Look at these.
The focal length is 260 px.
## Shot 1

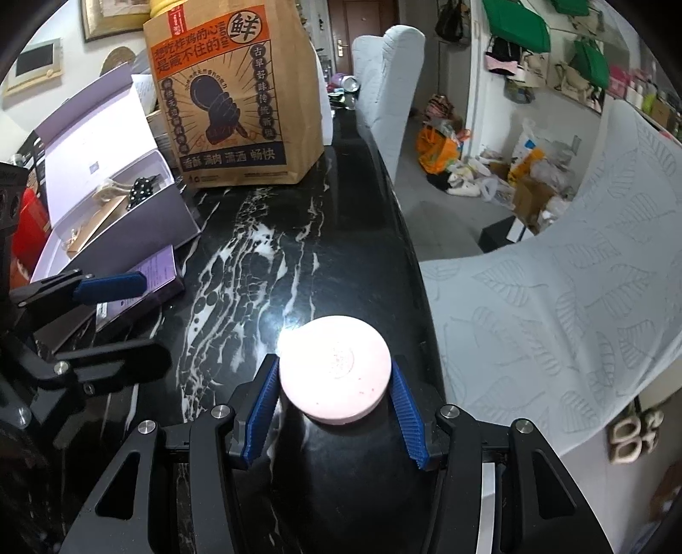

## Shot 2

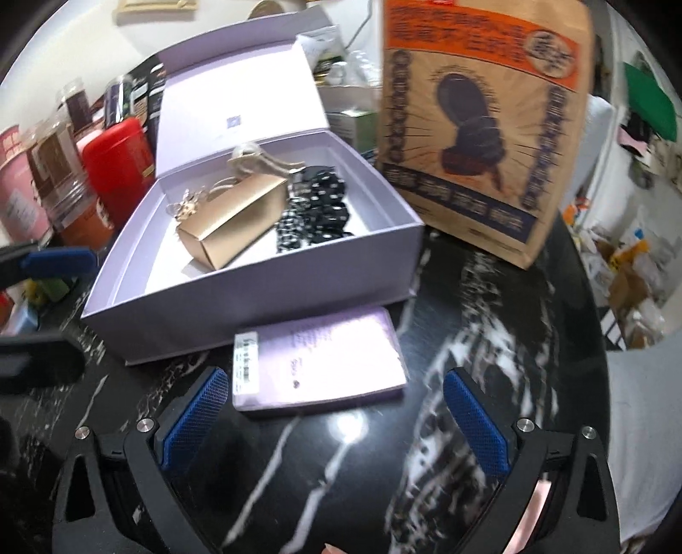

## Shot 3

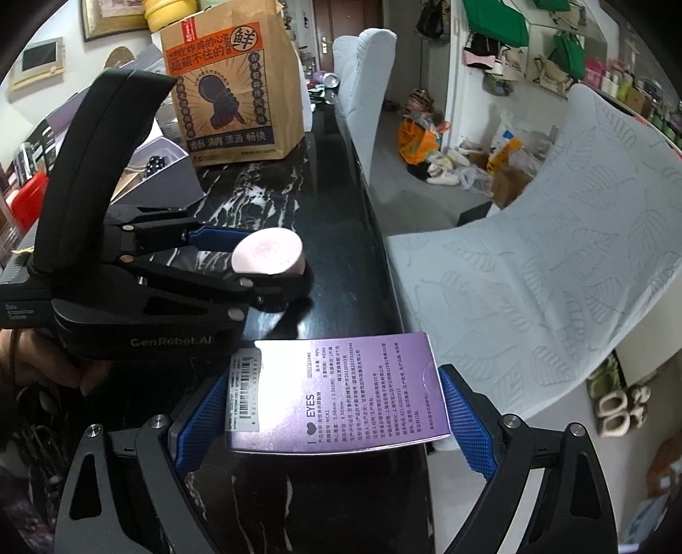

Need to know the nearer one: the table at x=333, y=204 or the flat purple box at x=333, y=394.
the flat purple box
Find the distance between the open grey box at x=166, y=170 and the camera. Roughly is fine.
22 centimeters
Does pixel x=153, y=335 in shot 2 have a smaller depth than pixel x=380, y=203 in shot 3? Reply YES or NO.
YES
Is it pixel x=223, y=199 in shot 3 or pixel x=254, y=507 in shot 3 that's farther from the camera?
pixel x=223, y=199 in shot 3
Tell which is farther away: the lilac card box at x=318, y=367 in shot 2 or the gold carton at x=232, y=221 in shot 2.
the gold carton
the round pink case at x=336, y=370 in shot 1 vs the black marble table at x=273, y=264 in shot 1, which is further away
the black marble table
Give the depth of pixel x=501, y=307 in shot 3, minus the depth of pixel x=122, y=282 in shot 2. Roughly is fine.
29 centimeters
